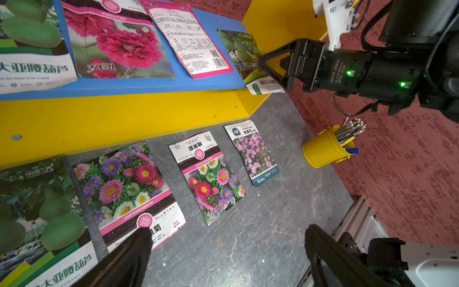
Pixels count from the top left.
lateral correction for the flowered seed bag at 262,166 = right
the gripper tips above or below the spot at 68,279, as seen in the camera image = above
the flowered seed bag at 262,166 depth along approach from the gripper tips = 30 cm
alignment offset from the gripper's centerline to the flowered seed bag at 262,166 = right 9 cm; down 16 cm
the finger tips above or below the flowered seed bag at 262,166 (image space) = below
